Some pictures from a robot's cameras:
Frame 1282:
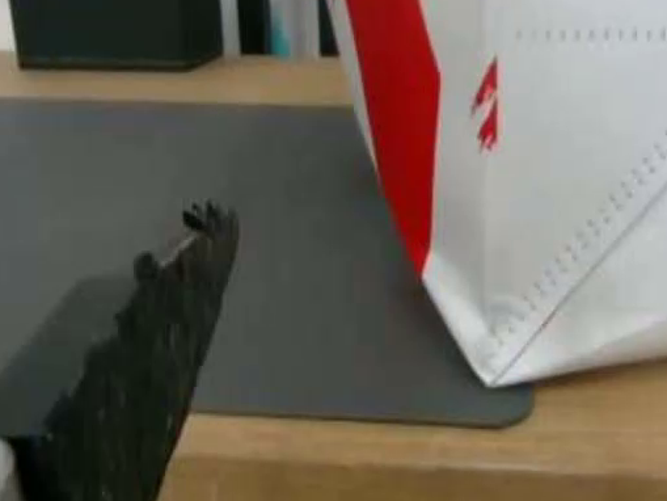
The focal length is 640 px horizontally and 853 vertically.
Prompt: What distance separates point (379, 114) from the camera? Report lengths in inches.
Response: 9.6

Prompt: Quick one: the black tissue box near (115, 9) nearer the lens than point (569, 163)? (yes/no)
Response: no

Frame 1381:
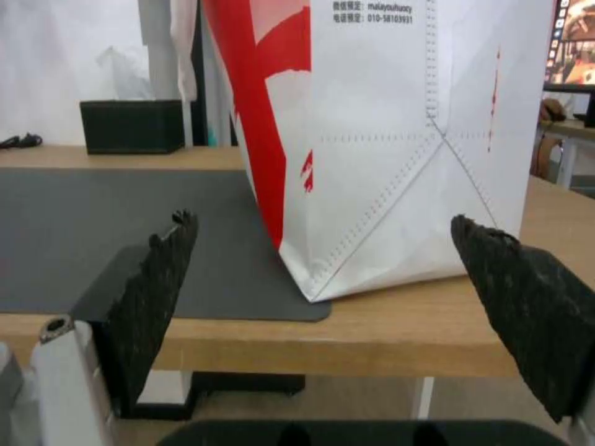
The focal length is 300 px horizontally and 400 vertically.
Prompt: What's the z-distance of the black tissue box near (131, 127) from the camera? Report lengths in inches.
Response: 28.6

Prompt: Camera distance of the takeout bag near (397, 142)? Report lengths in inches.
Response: 8.3

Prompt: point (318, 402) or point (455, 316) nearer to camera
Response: point (455, 316)

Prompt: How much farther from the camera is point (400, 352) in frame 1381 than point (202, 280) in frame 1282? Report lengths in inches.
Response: 3.0

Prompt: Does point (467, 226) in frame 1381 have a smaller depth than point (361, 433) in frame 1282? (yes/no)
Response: yes

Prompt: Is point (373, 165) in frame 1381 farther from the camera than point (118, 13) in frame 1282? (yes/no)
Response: no

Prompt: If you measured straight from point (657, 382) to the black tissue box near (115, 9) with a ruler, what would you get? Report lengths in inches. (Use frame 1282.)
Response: 28.1

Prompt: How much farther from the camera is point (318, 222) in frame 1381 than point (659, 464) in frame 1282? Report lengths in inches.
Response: 1.5

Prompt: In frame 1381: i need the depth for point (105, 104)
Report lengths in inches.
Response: 28.2

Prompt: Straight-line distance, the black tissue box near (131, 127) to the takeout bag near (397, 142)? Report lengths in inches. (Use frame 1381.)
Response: 28.0

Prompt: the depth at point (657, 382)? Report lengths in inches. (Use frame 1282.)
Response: 8.4

